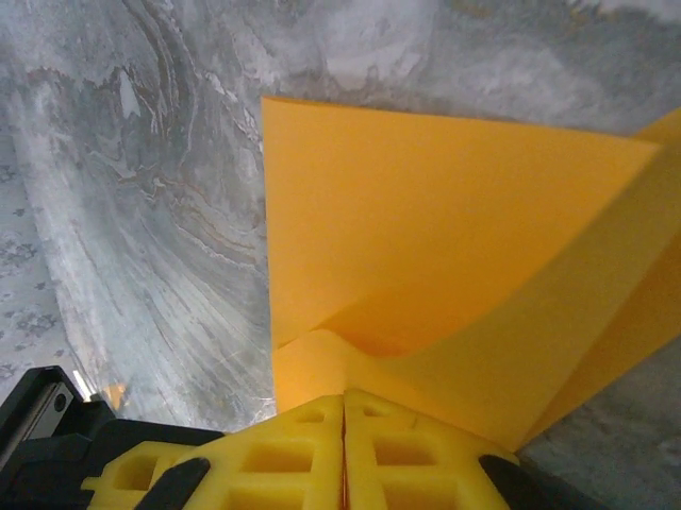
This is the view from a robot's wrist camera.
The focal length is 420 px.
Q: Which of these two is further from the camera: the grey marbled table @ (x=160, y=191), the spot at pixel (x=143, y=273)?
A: The spot at pixel (x=143, y=273)
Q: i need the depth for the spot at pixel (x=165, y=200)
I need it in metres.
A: Around 0.159 m
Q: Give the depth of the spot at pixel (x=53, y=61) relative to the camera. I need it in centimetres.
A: Around 24.8 cm
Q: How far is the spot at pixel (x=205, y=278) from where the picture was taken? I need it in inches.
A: Around 5.8 in
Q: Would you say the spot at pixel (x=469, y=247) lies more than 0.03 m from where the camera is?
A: Yep
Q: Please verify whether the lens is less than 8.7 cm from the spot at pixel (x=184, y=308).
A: Nope
